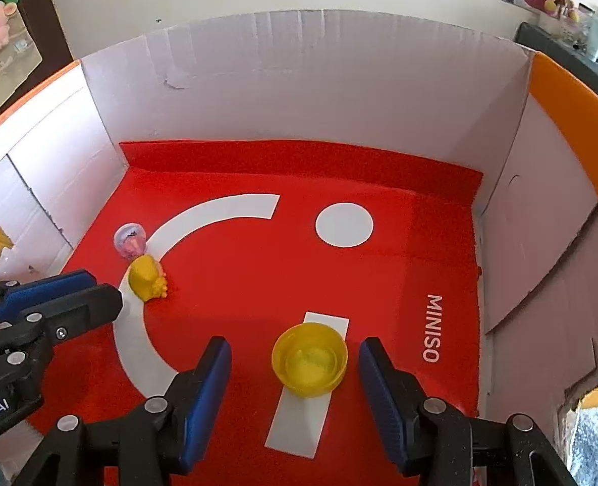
point (227,294) distance to camera:
15.2 centimeters
which farther point (313,341) vs point (222,388):
point (313,341)
point (39,309) or point (263,359) farther away:
point (263,359)
distance from camera to point (104,245):
18.2 centimeters
point-to-point distance point (313,341)–point (104,245):
15.4 centimeters
point (275,371) camera depth:
11.5 centimeters
point (39,309) distance from point (263,359):
10.0 centimeters
